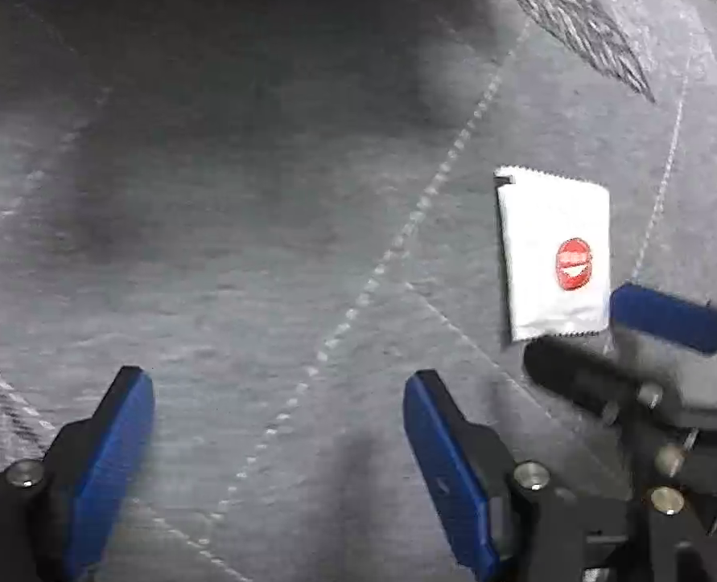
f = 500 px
Query: How far into the scene is the point at column 142, row 16, counting from the camera?
Options: 0.129 meters | 0.542 meters | 1.114 meters | 0.264 meters
Result: 0.129 meters
Query: Compared with the point at column 501, row 376, is the point at column 515, row 528 closer to the camera?
Options: Yes | No
Result: Yes
Query: How far away from the viewer does the point at column 524, row 505 sit?
Options: 0.032 meters | 0.075 meters | 0.021 meters | 0.049 meters
Result: 0.075 meters
Query: From where the camera sits, does the point at column 459, row 514 lie nearer than the point at column 459, row 96?
Options: Yes | No
Result: Yes
Query: What depth would a depth sensor at the camera report for the point at column 161, row 137?
Options: 0.040 meters | 0.130 meters | 0.088 meters | 0.059 meters
Result: 0.130 meters
Query: how far apart the point at column 459, row 96 and the point at column 524, row 505
Options: 1.378 meters | 0.136 meters | 0.636 meters | 0.294 meters
Result: 0.136 meters
